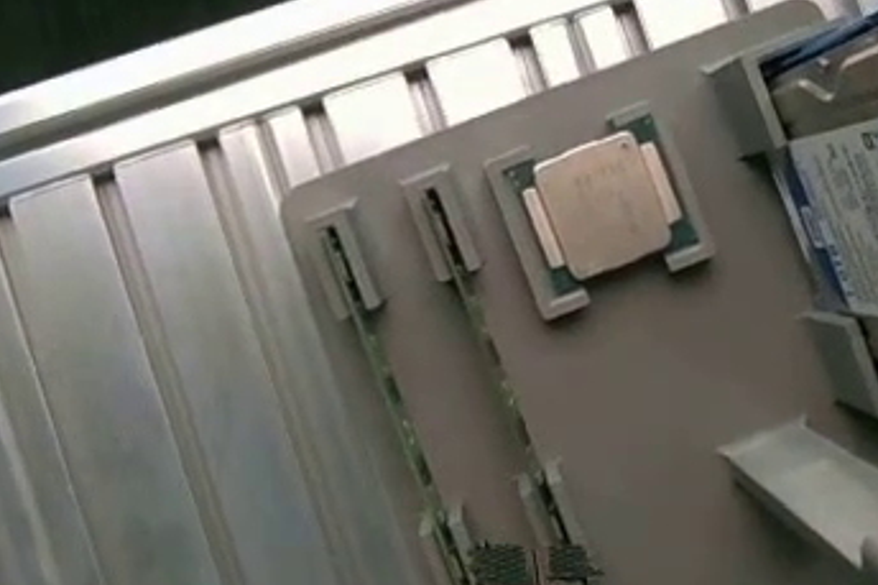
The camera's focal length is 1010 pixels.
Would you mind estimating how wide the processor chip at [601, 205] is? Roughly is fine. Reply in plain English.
The breadth of the processor chip at [601, 205] is about 49 mm.
